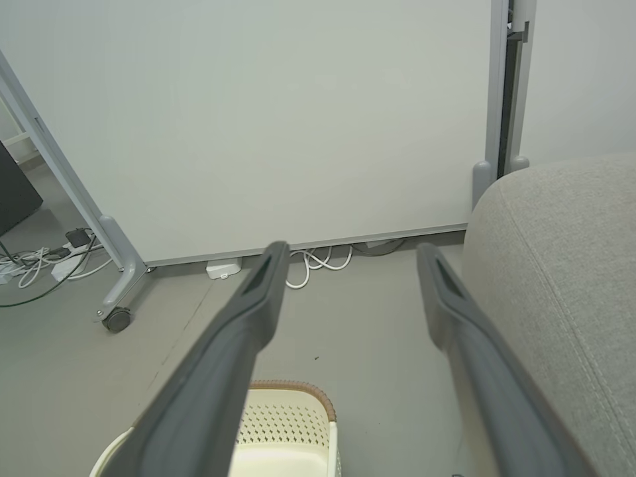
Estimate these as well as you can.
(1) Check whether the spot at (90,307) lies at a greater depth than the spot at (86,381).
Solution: yes
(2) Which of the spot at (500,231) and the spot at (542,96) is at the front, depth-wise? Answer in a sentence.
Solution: In the comparison between the spot at (500,231) and the spot at (542,96), the closer to the camera is the spot at (500,231).
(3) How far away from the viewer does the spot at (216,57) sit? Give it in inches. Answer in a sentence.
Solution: From the viewpoint of this photo, the spot at (216,57) is 24.3 inches away.
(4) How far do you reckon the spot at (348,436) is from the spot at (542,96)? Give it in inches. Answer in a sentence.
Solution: The distance separating the spot at (348,436) and the spot at (542,96) is roughly 27.9 inches.
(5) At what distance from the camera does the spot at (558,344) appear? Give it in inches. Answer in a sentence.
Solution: The spot at (558,344) lies at roughly 8.8 inches from the camera.
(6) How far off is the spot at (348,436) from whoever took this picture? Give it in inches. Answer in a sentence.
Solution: The camera is separated from the spot at (348,436) by 20.2 inches.
